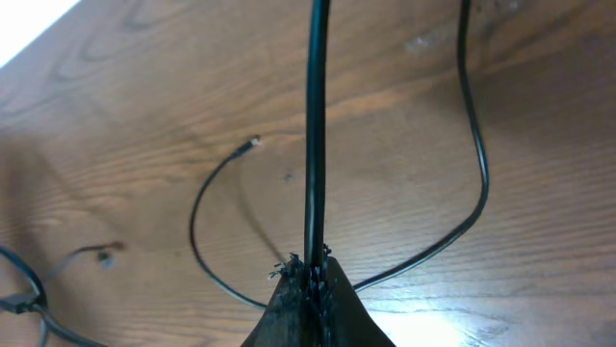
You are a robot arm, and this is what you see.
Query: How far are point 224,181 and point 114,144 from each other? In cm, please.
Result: About 20.9 cm.
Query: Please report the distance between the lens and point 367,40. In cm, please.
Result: About 28.1 cm.
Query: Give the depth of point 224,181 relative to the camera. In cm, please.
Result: About 34.2 cm.
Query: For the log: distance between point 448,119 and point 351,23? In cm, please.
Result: About 12.6 cm.
